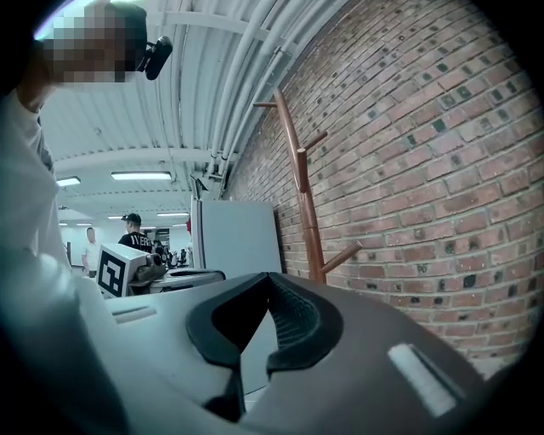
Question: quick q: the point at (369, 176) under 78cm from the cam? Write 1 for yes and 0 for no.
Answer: 1

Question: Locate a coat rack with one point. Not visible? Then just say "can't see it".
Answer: (306, 204)

